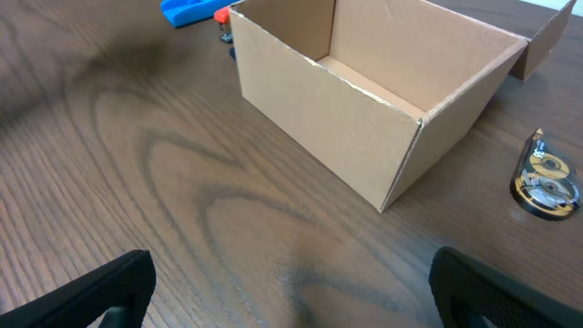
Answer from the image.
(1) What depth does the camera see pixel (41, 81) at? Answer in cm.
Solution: around 34.9 cm
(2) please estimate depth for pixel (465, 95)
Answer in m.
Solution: around 0.185 m
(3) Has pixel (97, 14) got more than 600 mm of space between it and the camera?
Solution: no
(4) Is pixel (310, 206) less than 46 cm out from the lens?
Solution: yes
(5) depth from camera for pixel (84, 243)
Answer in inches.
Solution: around 8.8 in
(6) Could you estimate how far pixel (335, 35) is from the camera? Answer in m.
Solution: around 0.335 m
